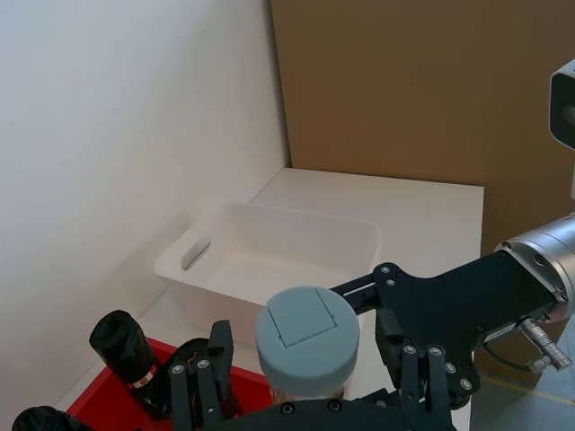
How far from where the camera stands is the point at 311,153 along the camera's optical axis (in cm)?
90.3

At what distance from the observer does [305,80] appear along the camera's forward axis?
31.74 inches

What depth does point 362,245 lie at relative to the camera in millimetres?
559

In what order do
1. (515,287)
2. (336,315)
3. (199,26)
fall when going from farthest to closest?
(199,26), (515,287), (336,315)

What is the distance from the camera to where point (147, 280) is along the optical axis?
58.8 centimetres

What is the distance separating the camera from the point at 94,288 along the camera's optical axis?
0.50m

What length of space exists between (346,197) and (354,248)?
0.831 feet

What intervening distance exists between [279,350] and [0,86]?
0.41 metres

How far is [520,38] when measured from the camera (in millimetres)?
599

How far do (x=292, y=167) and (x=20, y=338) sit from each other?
68.5 cm

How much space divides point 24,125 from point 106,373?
30.2 cm

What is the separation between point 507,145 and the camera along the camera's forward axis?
0.70 metres

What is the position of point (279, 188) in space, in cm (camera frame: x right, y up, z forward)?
(-2.3, 5.4, 87.5)

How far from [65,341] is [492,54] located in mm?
820

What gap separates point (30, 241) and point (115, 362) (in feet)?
0.62

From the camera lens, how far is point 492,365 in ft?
3.35

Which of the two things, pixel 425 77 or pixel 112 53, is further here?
pixel 425 77

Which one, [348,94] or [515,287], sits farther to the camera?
[348,94]

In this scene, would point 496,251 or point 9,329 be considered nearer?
point 496,251

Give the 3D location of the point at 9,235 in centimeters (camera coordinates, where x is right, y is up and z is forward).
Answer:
(-31.5, -2.9, 39.5)

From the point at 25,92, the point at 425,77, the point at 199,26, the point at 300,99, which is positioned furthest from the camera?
the point at 300,99

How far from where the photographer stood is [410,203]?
749 millimetres

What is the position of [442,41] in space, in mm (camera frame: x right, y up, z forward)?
(283, 312, 650)
